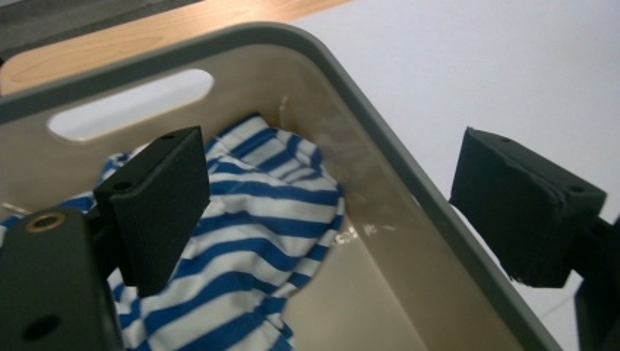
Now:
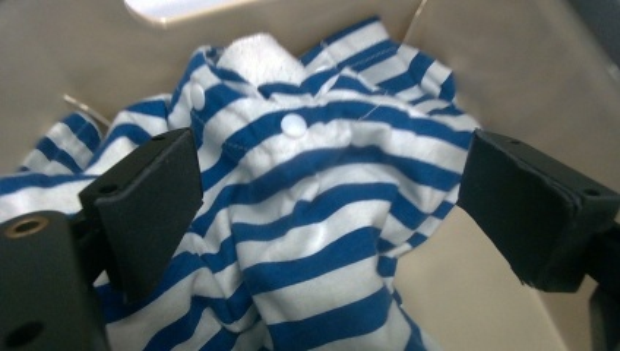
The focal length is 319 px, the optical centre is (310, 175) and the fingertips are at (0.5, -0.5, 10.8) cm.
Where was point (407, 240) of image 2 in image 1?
[287, 280]
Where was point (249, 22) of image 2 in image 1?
[155, 131]
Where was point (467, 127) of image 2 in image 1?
[323, 187]
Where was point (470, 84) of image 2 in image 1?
[332, 153]
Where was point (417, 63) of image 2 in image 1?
[291, 142]
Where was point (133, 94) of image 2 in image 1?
[61, 195]
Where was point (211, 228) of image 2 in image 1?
[123, 295]
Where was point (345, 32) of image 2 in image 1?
[232, 127]
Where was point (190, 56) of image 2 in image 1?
[104, 163]
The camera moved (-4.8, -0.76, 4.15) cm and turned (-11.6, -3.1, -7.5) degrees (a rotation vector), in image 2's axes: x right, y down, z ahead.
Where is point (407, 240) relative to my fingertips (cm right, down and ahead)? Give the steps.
Match in image 1: (287, 280)
Lens distortion: small
Corrected for the turn = (287, 280) rotated by (11.6, 3.1, 7.5) degrees = (296, 209)
Shift in x = 296 - 407 = -111 px
Pixels from centre = 296 - 310 = -14 px
Depth = (focal length · move right - pixels from centre · move ahead) / shift = (319 · (-4.8) - (-14) · 4.15) / (-111) = (-1531.2 - (-58.1)) / (-111) = -1473.1 / (-111) = 13.3 cm
Right of the camera = (x - centre x) · depth / focal length = (407 - 310) · 13.3 / 319 = 4.0 cm
Down from the camera = (y - centre y) · depth / focal length = (240 - 175) · 13.3 / 319 = 2.7 cm
From the fingertips = (right, down, depth) - fingertips = (4.0, 2.7, 13.3) - (0.5, -0.5, 10.8) = (3.5, 3.2, 2.5) cm
Between the fingers? no
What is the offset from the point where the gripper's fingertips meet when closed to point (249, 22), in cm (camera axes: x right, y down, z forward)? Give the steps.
Match in image 1: (155, 131)
Lens distortion: small
Corrected for the turn = (155, 131) rotated by (11.6, 3.1, 7.5) degrees = (179, 45)
Shift in x = 179 - 249 = -70 px
Pixels from centre = 179 - 310 = -131 px
Depth = (focal length · move right - pixels from centre · move ahead) / shift = (319 · (-4.8) - (-131) · 4.15) / (-70) = (-1531.2 - (-543.65)) / (-70) = -987.55 / (-70) = 14.1 cm
Right of the camera = (x - centre x) · depth / focal length = (249 - 310) · 14.1 / 319 = -2.7 cm
Down from the camera = (y - centre y) · depth / focal length = (22 - 175) · 14.1 / 319 = -6.8 cm
From the fingertips = (right, down, depth) - fingertips = (-2.7, -6.8, 14.1) - (0.5, -0.5, 10.8) = (-3.2, -6.3, 3.3) cm
Between the fingers? no
